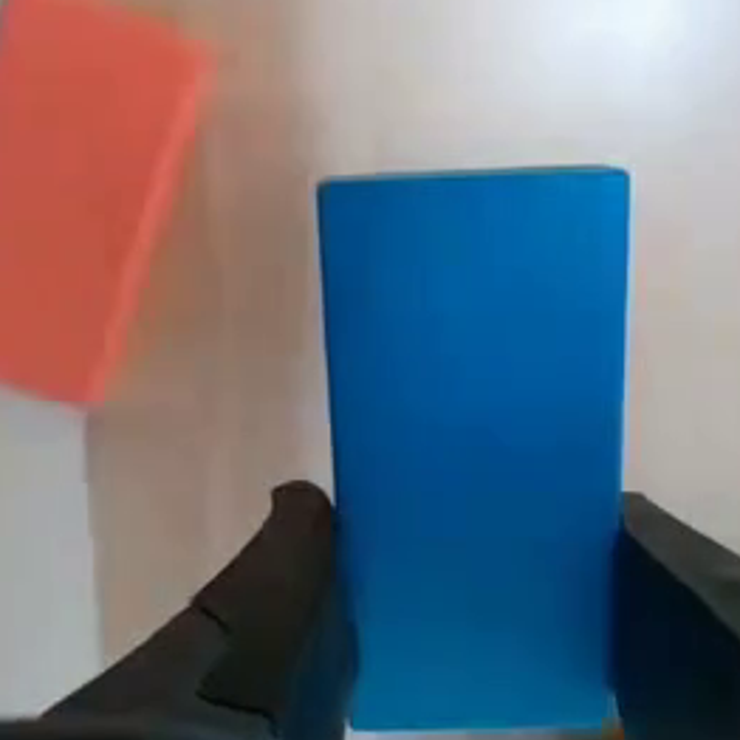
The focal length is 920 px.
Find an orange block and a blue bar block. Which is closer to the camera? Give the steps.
Orange block: at (88, 94), depth ≈ 13.1 cm
Blue bar block: at (473, 258), depth ≈ 8.2 cm
Comparison: 8.2 < 13.1
Closer to the camera: blue bar block
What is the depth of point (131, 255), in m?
0.14
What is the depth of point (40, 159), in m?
0.13
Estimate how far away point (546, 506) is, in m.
0.09
